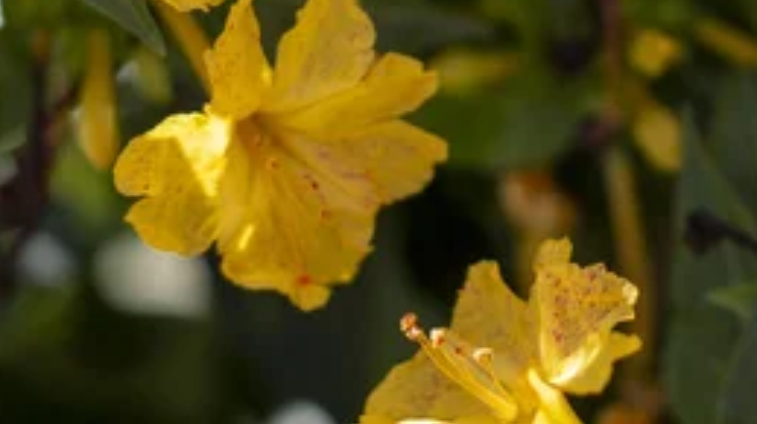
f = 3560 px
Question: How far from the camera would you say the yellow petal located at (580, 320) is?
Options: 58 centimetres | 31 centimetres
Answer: 31 centimetres

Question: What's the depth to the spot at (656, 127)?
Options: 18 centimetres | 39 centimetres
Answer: 39 centimetres

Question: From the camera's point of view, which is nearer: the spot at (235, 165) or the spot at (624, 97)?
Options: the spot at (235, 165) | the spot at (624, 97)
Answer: the spot at (235, 165)

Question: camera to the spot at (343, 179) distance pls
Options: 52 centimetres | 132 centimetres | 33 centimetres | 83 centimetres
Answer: 33 centimetres

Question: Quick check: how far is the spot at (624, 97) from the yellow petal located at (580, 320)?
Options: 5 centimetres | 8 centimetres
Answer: 8 centimetres

